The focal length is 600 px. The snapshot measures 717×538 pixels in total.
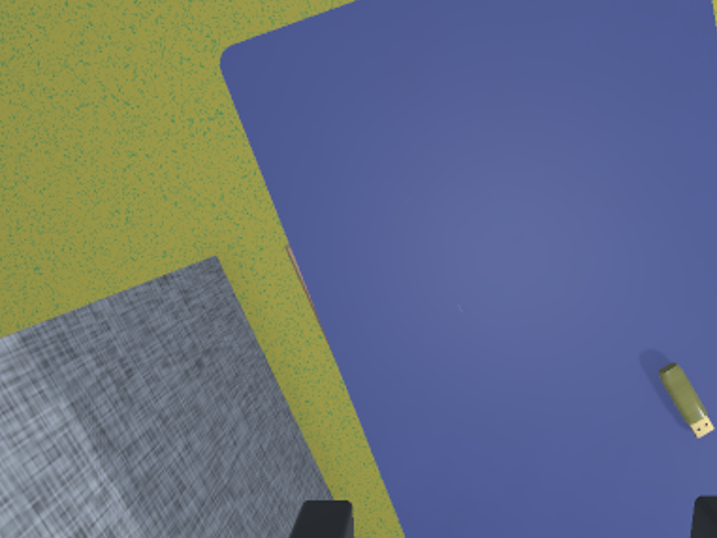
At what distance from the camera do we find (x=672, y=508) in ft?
1.193

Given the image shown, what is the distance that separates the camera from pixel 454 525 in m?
0.380

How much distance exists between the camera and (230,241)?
117.5 centimetres

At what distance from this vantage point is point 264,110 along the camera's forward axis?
355 millimetres

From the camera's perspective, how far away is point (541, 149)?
34.2 centimetres

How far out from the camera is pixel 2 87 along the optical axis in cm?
117.6

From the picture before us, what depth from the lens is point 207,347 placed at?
3.211 ft

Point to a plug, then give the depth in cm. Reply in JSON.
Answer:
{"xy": [685, 399], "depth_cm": 34.4}

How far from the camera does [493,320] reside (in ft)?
1.176
